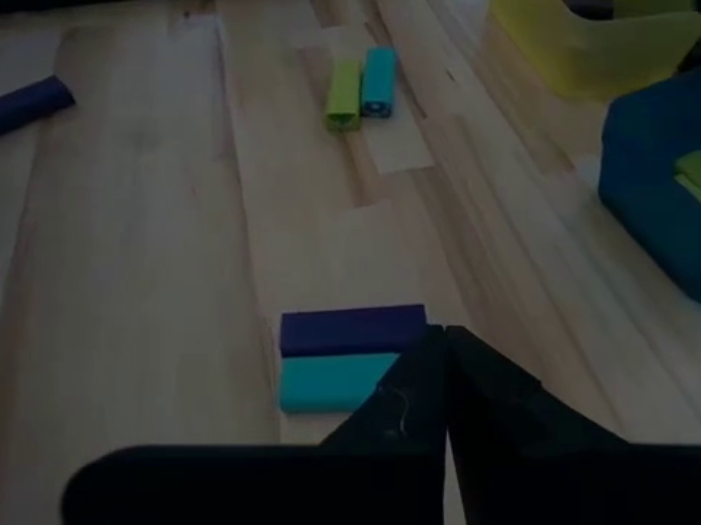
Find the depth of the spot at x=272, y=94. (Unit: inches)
15.6 in from the camera.
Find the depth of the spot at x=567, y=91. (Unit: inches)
14.6 in from the camera.
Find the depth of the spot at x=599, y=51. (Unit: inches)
13.3 in from the camera.
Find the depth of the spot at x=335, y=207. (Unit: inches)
12.5 in from the camera.
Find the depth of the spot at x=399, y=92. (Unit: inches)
15.3 in from the camera.
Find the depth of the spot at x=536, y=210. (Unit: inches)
12.0 in from the camera.
